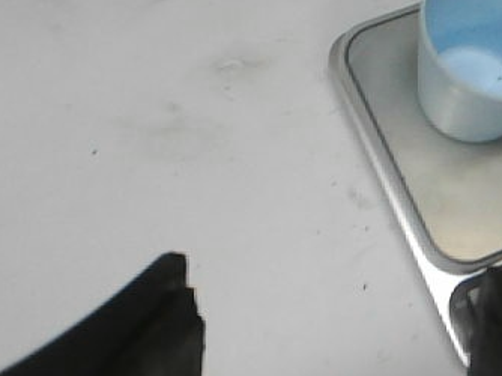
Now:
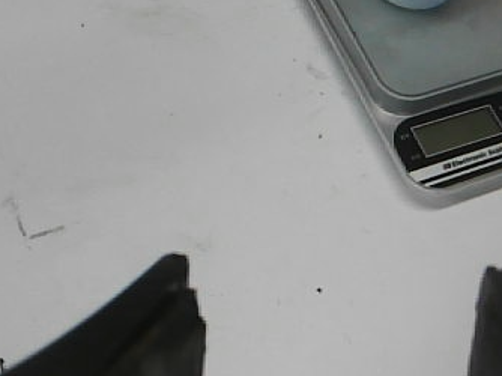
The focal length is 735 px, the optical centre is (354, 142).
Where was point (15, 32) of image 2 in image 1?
[19, 167]
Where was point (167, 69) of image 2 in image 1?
[189, 208]
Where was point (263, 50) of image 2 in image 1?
[298, 173]
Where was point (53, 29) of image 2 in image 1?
[60, 160]
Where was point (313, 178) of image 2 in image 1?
[355, 348]
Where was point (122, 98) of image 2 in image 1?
[140, 250]
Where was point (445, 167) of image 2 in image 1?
out of view
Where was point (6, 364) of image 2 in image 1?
out of view
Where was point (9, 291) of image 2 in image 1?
out of view
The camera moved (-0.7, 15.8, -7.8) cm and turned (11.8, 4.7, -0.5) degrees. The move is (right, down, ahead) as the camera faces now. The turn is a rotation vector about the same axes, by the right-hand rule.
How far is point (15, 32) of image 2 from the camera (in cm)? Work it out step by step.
Same point in image 1: (19, 167)
Lens distortion: small
Without the rotation = (19, 167) rotated by (-11.8, -4.7, 0.5) degrees = (-69, 323)
Shift in y = 323 - 32 = 291 px
Pixels from centre = 323 - 142 = 181 px
Depth = (focal length × move down - pixels from centre × move ahead) / shift = (735 × 15.8 - 181 × (-7.8)) / 291 = (11613 - (-1411.8)) / 291 = 13024.8 / 291 = 44.8 cm
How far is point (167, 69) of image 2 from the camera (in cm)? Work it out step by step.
Same point in image 1: (189, 208)
Lens distortion: small
Without the rotation = (189, 208) rotated by (-11.8, -4.7, 0.5) degrees = (114, 367)
Shift in y = 367 - 69 = 298 px
Pixels from centre = 367 - 142 = 225 px
Depth = (focal length × move down - pixels from centre × move ahead) / shift = (735 × 15.8 - 225 × (-7.8)) / 298 = (11613 - (-1755)) / 298 = 13368 / 298 = 44.9 cm
